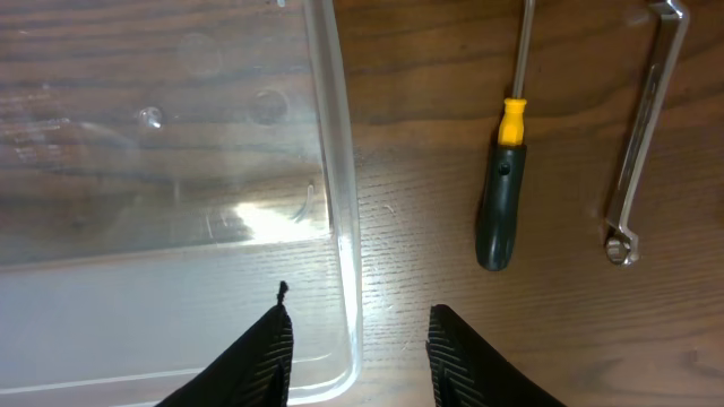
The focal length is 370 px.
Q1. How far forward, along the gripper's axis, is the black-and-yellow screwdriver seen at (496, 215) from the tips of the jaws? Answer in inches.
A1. 4.3 in

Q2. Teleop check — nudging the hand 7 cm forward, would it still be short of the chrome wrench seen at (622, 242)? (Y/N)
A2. Y

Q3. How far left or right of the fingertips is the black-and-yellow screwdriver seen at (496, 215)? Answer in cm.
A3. right: 7.5 cm

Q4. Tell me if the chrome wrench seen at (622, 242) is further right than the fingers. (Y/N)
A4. Y

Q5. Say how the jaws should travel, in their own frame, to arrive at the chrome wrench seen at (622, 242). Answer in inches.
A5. right: 6.2 in / down: 1.6 in / forward: 4.6 in

